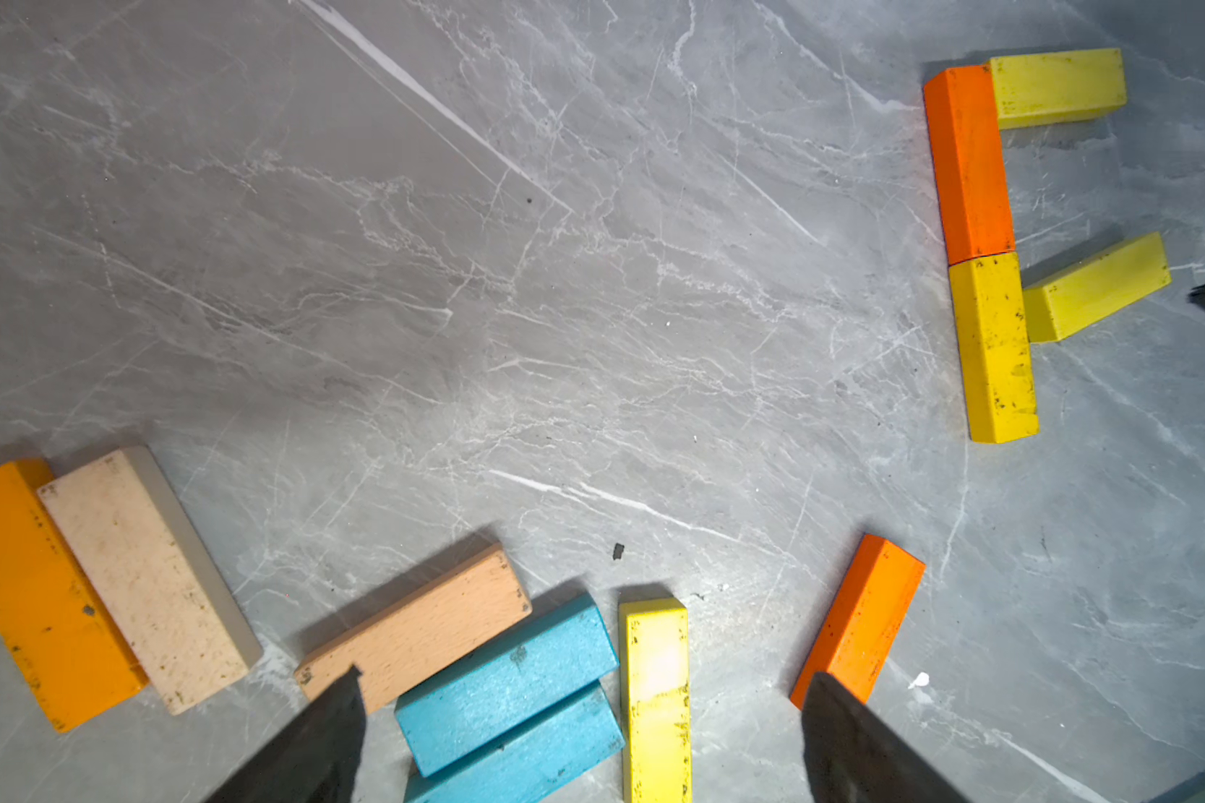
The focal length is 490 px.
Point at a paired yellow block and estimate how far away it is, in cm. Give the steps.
Location: (1096, 287)
Opposite edges: (1082, 262), (1108, 315)
Size in pixels = sqrt((1108 - 1082)^2 + (315 - 262)^2) = 59 px
True size: about 3.1 cm
Depth = focal length * true size / size in pixels = 490 * 3.1 / 59 = 25.7 cm
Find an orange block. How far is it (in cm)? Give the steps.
Location: (880, 585)
Opposite edges: (827, 616), (890, 645)
Size in pixels = sqrt((890 - 827)^2 + (645 - 616)^2) = 69 px
True size: about 3.3 cm
Depth = focal length * true size / size in pixels = 490 * 3.3 / 69 = 23.4 cm
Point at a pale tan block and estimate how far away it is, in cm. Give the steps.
Location: (113, 507)
Opposite edges: (88, 464), (220, 688)
Size in pixels = sqrt((220 - 88)^2 + (688 - 464)^2) = 260 px
True size: about 8.8 cm
Depth = focal length * true size / size in pixels = 490 * 8.8 / 260 = 16.6 cm
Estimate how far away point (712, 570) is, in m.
0.24
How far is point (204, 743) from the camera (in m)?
0.19
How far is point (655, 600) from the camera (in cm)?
22.9
